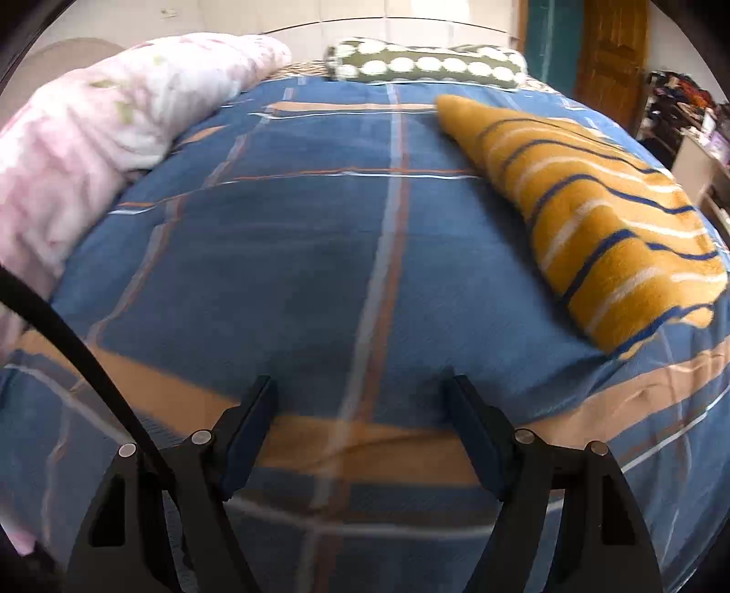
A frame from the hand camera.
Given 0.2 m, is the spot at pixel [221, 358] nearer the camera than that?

yes

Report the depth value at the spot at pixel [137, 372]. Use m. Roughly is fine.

Looks like 0.12 m.

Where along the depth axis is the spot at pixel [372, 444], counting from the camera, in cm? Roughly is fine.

It's roughly 10 cm from the lens.

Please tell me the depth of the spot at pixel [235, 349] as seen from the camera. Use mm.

The spot at pixel [235, 349] sits about 126 mm away.

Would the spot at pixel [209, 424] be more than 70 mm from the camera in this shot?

yes

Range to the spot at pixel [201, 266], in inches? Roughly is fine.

6 in, roughly.

